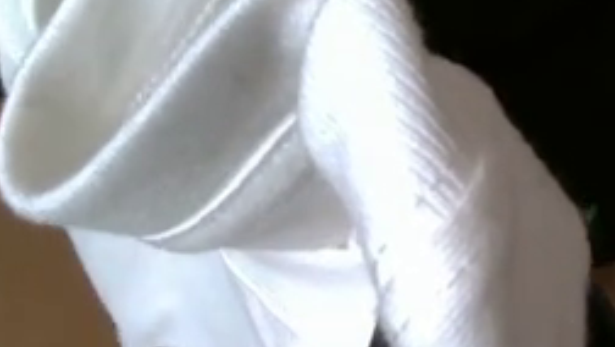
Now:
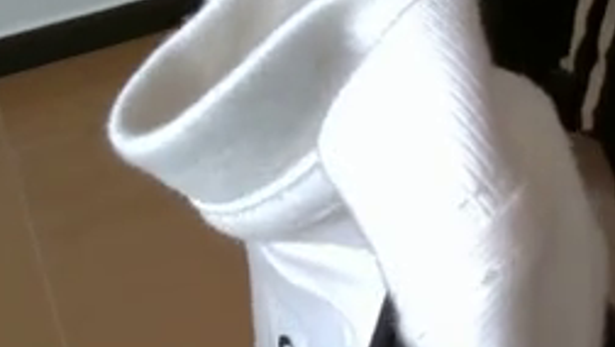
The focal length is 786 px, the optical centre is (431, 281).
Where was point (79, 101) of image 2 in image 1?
out of view
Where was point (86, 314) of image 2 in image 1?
out of view
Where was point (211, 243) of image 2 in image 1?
[31, 326]
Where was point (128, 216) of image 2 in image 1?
out of view
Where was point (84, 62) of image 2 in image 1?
out of view
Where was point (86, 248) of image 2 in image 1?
out of view
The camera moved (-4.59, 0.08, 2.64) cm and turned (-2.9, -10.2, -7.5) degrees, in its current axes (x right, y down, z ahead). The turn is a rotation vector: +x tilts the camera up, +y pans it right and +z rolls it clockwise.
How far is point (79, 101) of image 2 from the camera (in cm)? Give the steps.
Match in image 1: out of view, so can't triangulate
Estimated depth ≈ 176.4 cm
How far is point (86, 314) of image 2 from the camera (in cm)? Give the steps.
Match in image 1: out of view, so can't triangulate
Estimated depth ≈ 138.9 cm
